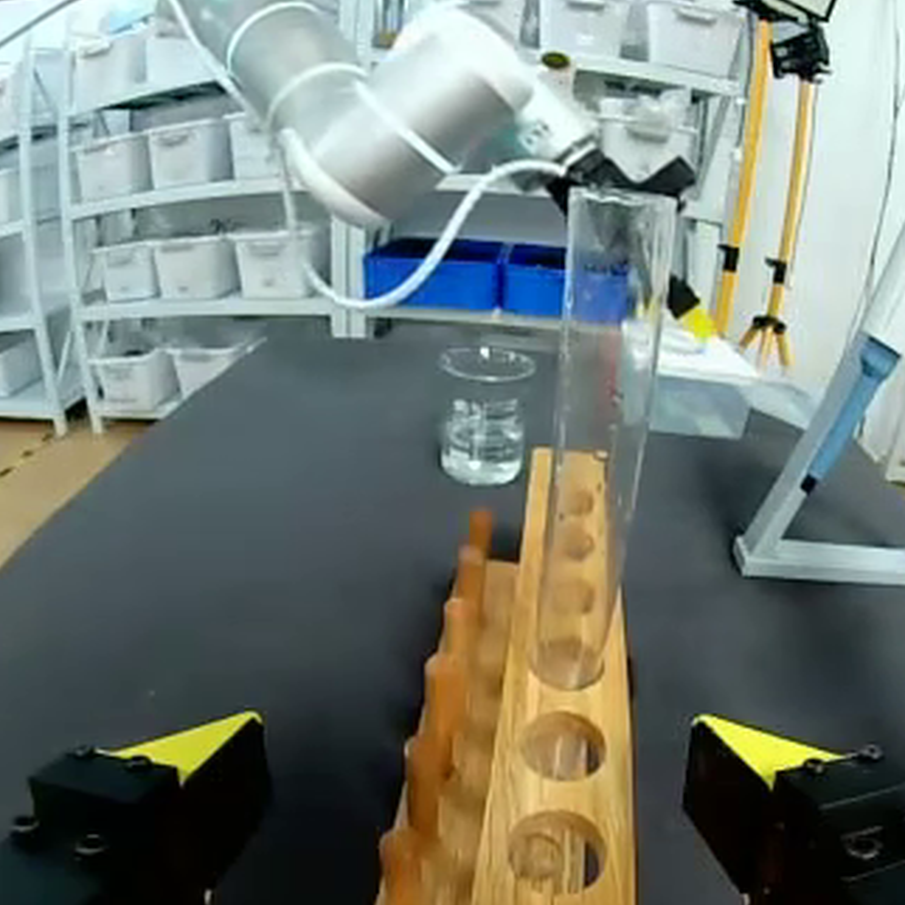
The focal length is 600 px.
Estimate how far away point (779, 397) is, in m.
0.570
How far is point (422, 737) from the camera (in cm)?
21.7
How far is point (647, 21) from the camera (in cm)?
124.3
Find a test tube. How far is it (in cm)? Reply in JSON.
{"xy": [616, 293], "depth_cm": 10.6}
